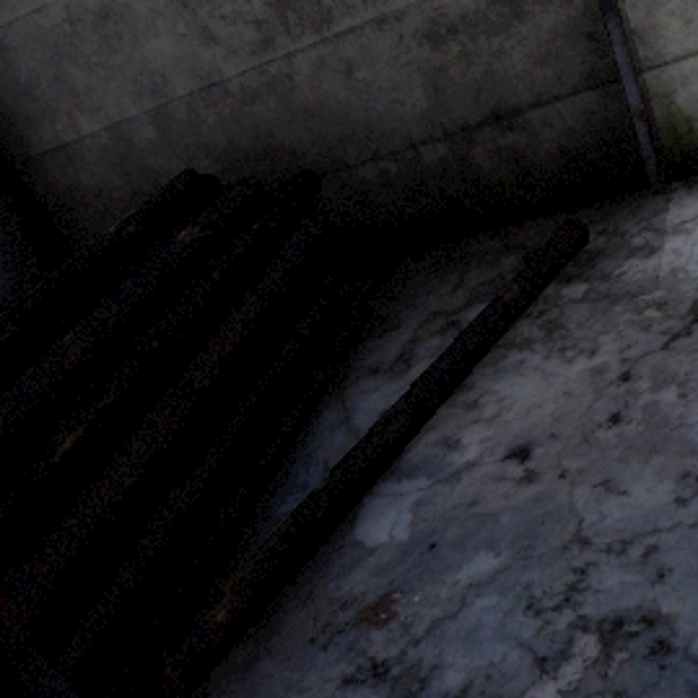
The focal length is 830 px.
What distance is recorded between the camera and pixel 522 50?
27.6 feet

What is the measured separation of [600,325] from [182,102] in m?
5.81

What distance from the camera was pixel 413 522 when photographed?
5751 mm

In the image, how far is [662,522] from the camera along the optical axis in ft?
15.1

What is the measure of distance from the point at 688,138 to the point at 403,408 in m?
4.33

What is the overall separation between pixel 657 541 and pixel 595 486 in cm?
71

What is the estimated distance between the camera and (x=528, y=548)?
16.3 ft

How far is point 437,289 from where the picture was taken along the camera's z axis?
29.4 feet

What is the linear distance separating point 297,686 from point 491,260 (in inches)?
209

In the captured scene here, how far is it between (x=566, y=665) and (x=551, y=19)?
6.36m

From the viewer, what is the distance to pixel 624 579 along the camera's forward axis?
4388 millimetres

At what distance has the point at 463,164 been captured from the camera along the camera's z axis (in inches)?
367

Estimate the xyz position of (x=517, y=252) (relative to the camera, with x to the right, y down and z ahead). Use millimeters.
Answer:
(1860, -1000, 8798)

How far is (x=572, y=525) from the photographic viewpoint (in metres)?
4.95

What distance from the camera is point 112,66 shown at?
10.3 m

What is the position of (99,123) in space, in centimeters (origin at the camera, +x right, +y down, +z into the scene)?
(-281, -261, 1083)

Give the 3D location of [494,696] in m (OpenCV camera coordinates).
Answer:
(0.78, 1.84, 4.17)

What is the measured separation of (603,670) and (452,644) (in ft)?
3.14
